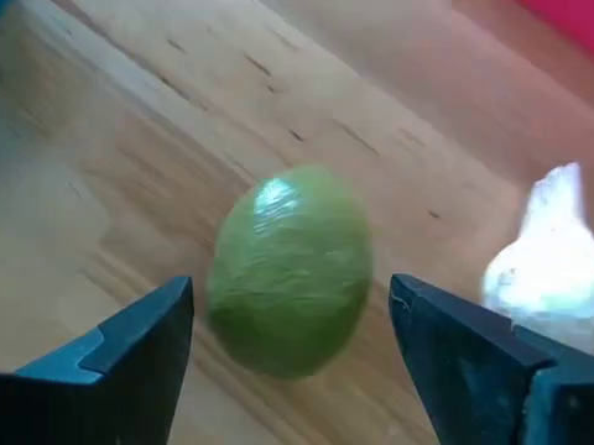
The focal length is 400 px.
vertical error from the gripper's centerline to the green fruit, wrist view (millimeters; positive means up): +5
gripper lateral delta to the garlic bulb (millimeters; positive means right): +75
axial distance tip to the garlic bulb (millimeters): 6
